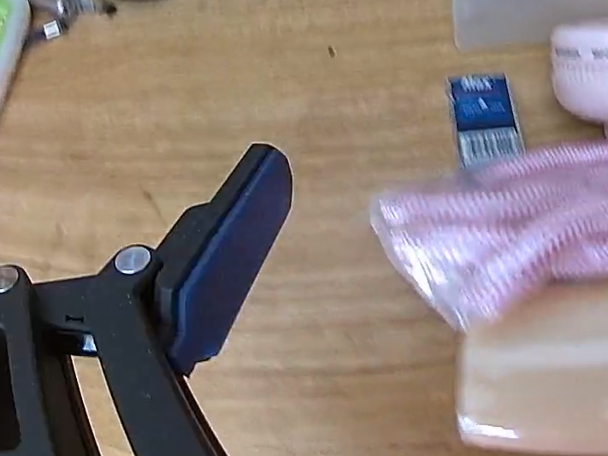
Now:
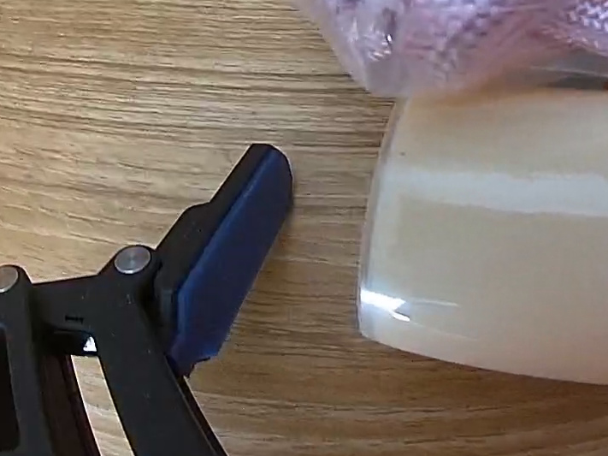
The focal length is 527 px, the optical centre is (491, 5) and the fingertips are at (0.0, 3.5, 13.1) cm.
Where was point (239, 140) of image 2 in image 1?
[358, 326]
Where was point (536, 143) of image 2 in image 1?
[552, 331]
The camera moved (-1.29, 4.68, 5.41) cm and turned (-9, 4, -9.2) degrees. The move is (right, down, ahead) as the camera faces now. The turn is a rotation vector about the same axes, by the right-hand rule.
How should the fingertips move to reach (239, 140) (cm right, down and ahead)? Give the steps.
Match in image 1: (358, 326)
Lens distortion: too large to triangulate
Estimated depth ≈ 11.6 cm
Right of the camera ≈ -6.2 cm
Down from the camera ≈ 3.3 cm
From the fingertips = (right, down, depth) - fingertips = (-6.2, 3.3, 11.6) - (0.0, 3.5, 13.1) = (-6.2, -0.2, -1.5) cm
If I closed now, would that point be between the fingertips? no
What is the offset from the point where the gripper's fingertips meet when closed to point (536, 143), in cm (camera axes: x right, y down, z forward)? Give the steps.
Match in image 1: (552, 331)
Lens distortion: too large to triangulate
Estimated depth ≈ 7.9 cm
Right of the camera = (x - centre x) × depth / focal length = (536 - 491) × 7.9 / 527 = 0.7 cm
Down from the camera = (y - centre y) × depth / focal length = (143 - 5) × 7.9 / 527 = 2.1 cm
From the fingertips = (right, down, depth) - fingertips = (0.7, 2.1, 7.9) - (0.0, 3.5, 13.1) = (0.7, -1.4, -5.2) cm
If I closed now, would that point be between the fingertips? no
